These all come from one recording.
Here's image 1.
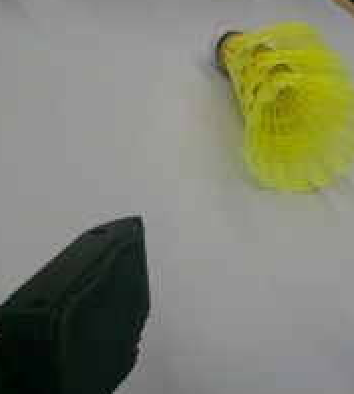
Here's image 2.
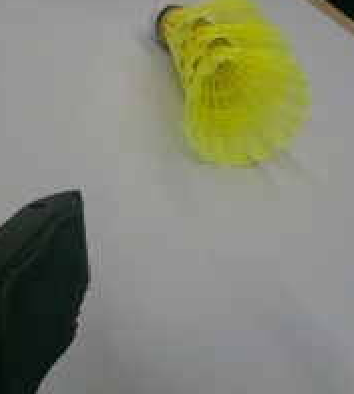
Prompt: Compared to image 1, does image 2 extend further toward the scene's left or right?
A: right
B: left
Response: A

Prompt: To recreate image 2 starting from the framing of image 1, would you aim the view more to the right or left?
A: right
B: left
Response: A

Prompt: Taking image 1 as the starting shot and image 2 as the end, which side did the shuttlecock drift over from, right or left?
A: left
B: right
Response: B

